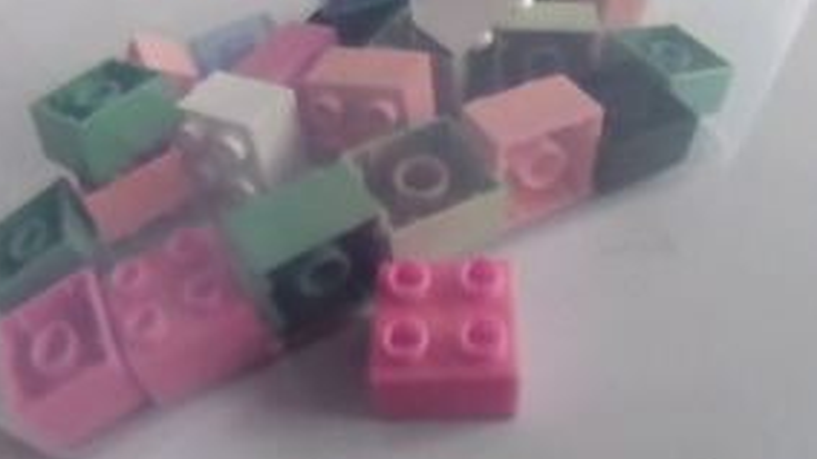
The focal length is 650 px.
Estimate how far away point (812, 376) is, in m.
0.155
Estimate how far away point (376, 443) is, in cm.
14.4
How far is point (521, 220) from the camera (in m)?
0.173
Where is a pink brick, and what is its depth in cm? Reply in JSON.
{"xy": [446, 333], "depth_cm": 13.7}
